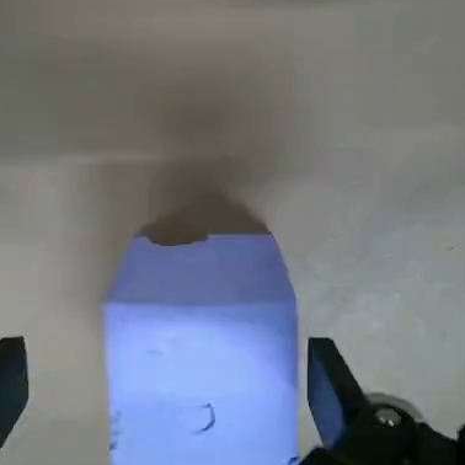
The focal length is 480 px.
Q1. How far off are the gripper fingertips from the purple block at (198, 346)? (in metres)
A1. 0.022 m.

